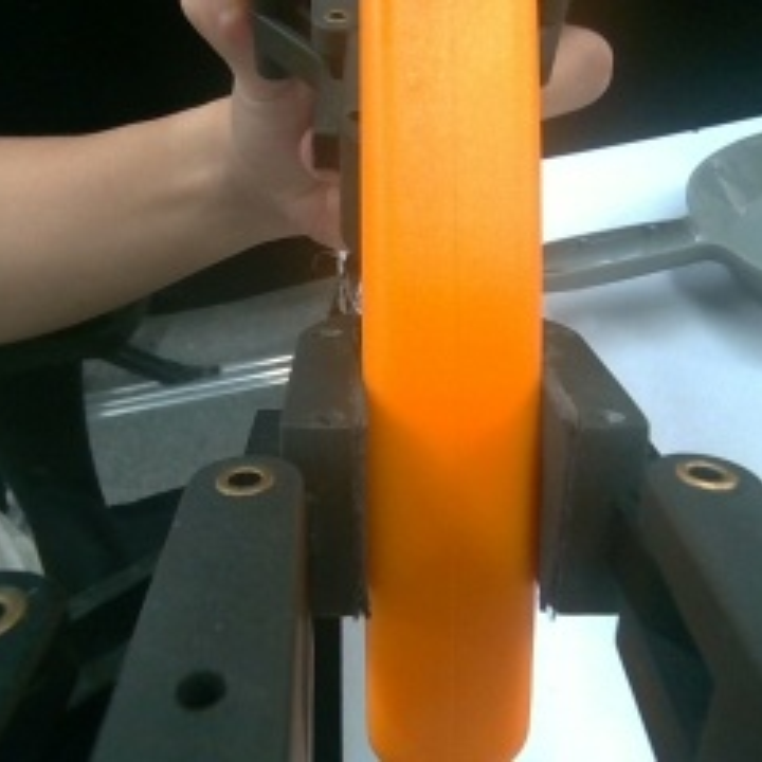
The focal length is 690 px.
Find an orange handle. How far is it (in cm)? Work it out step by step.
Pixel: (449, 239)
Edges: (363, 380), (541, 380)
Apparent size = 541 - 363 = 178 px
True size ≈ 2.2 cm
Distance from the camera = focal length × true size / apparent size = 690 × 2.2 / 178 = 8.5 cm
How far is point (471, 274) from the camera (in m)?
0.084
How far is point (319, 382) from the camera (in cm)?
8.9
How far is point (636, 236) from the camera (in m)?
0.329
